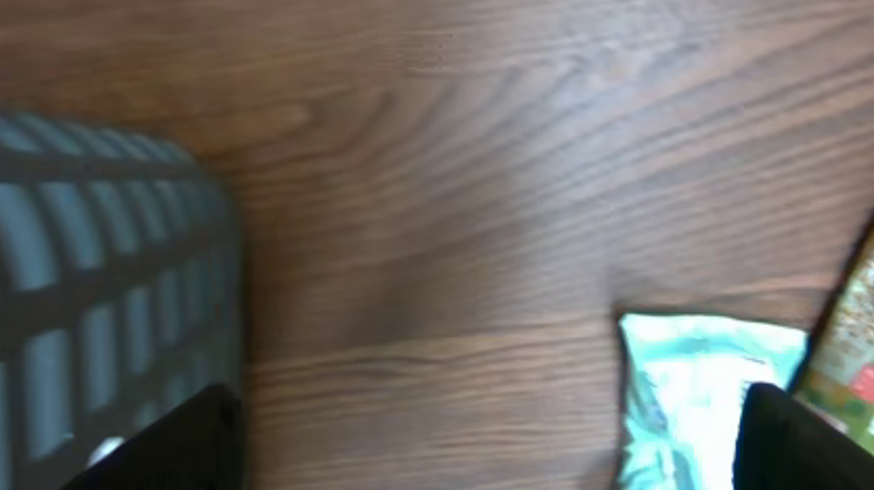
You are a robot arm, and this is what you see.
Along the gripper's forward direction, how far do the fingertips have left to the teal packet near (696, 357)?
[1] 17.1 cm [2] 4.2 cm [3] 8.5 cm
[1] 17.1 cm
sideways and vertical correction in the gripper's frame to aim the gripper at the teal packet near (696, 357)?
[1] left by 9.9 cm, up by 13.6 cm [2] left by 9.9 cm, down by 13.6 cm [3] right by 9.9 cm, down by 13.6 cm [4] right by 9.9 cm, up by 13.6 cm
[3] right by 9.9 cm, down by 13.6 cm
